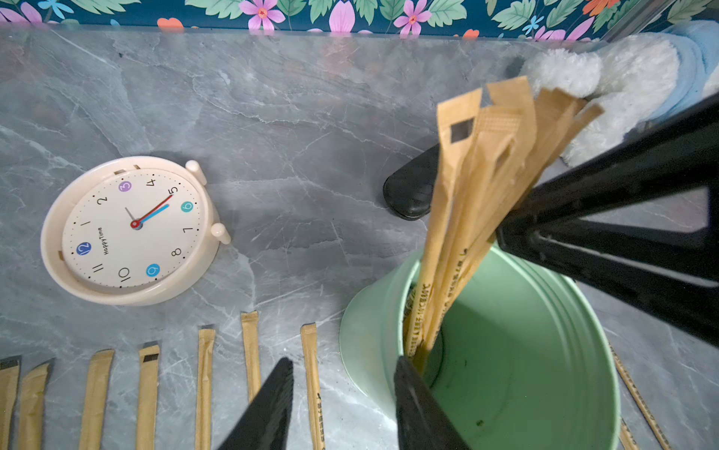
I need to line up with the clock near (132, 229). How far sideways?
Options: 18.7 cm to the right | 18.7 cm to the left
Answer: 18.7 cm to the left
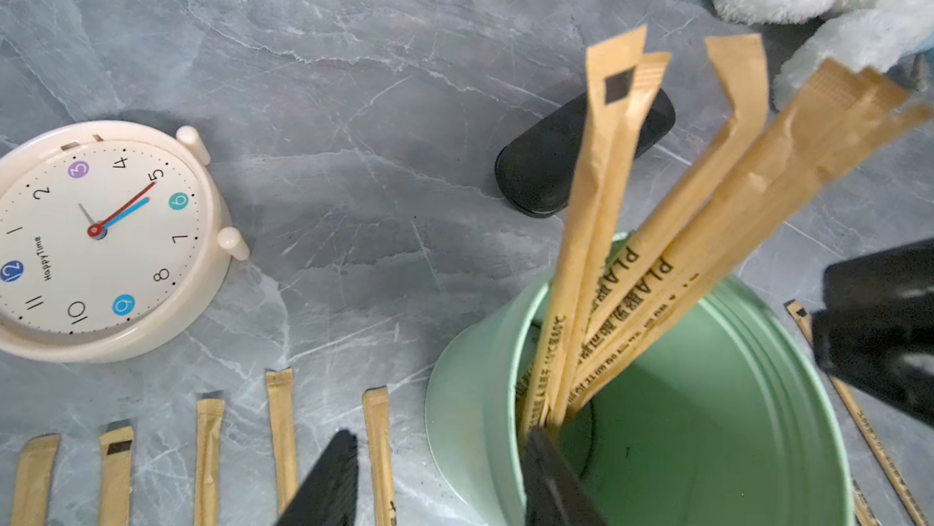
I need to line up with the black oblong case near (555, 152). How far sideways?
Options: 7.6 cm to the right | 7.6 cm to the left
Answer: 7.6 cm to the right
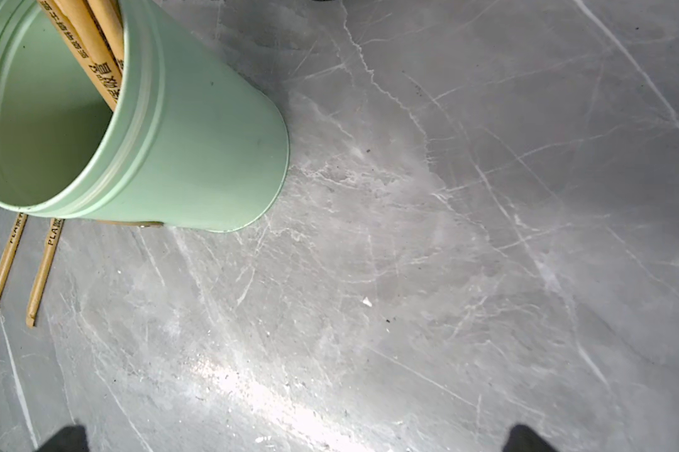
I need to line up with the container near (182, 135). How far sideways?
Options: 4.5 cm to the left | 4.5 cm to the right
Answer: 4.5 cm to the left
